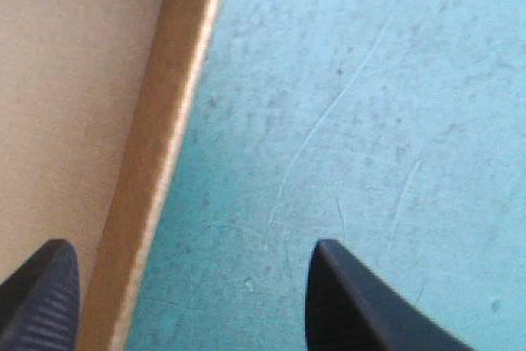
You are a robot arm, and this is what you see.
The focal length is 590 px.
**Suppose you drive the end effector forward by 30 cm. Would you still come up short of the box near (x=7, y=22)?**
No.

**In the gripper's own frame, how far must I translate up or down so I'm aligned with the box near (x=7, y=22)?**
Go 3.1 cm up.

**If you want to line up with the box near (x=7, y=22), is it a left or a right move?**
Confirmed: left.

